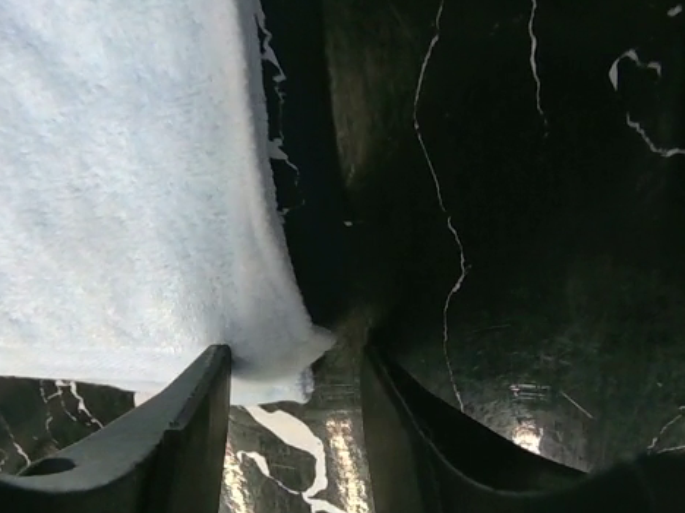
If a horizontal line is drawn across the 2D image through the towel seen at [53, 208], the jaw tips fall below it.
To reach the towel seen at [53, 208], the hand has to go left.
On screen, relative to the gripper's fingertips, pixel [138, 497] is lower.
